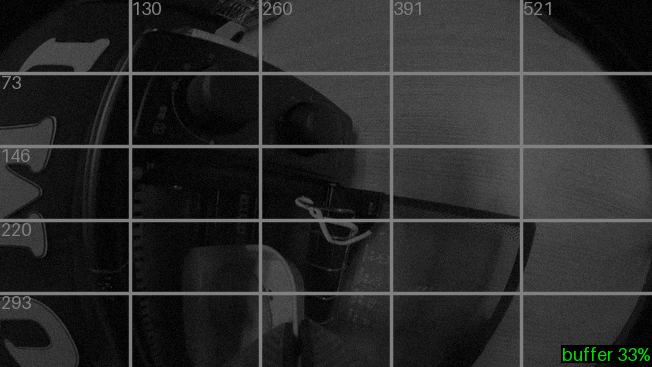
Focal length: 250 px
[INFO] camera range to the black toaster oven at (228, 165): 4.3 inches
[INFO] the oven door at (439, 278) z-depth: 6.8 inches
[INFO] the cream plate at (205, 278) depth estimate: 7.4 inches
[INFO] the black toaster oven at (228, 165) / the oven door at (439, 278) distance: 7.1 inches
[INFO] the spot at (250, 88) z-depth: 3.8 inches
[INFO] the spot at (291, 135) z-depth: 5.4 inches
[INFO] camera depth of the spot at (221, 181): 4.3 inches
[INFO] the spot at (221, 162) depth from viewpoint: 4.1 inches
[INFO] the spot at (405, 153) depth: 8.1 inches
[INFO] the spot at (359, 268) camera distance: 8.4 inches
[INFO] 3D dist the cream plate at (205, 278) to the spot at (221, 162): 5.9 inches
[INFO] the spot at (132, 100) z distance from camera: 2.6 inches
